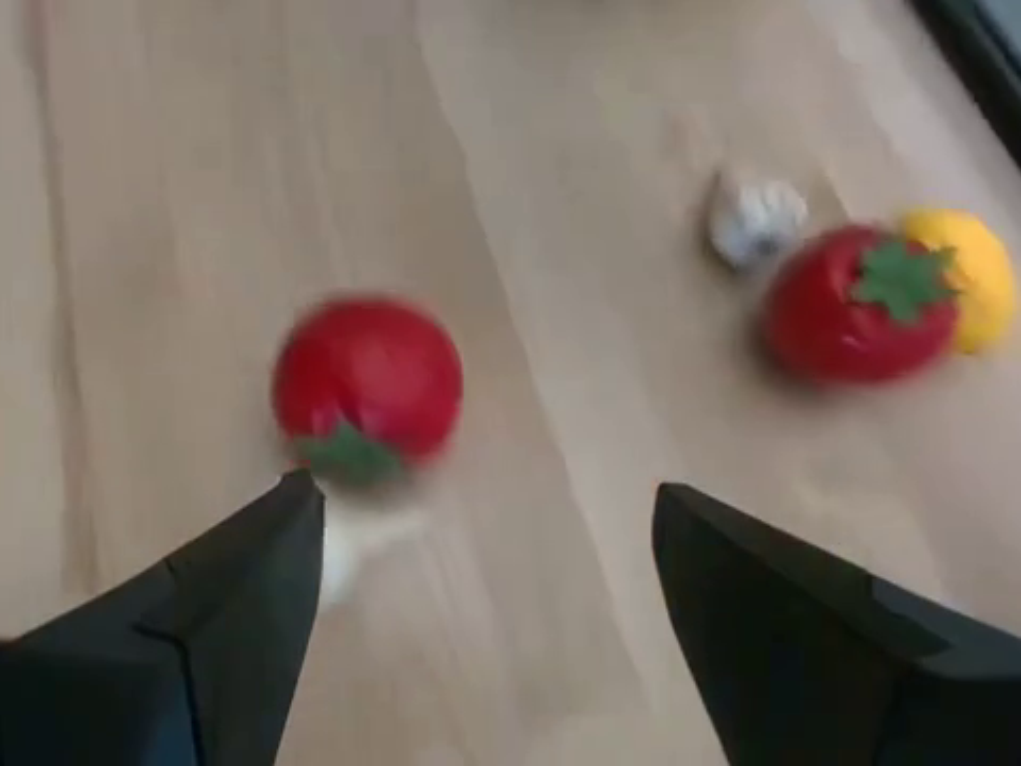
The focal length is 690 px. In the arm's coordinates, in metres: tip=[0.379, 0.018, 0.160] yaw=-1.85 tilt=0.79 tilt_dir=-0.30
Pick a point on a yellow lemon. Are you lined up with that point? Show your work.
Yellow lemon: at (947, 230)
Spot straight below the gripper: (455, 622)
Gap right in the picture ≈ 0.216 m
Gap up in the picture ≈ 0.159 m
Picture right, in the arm's axes = (cos(yaw), sin(yaw)) = (cos(-1.85), sin(-1.85)) = (-0.276, -0.961)
Picture up, in the arm's axes = (-sin(yaw), cos(yaw)) = (0.961, -0.276)
Move = gap right × picture right + gap up × picture up = 0.216 × (-0.276, -0.961) + 0.159 × (0.961, -0.276) = (0.093, -0.251) m
New position = tip + move = (0.379, 0.018) + (0.093, -0.251) = (0.472, -0.233) m
Distance to move = √(0.093² + (-0.251)²) = 0.268 m
Lined up (within 0.02 m)? 0.268 ≥ 0.02, so no
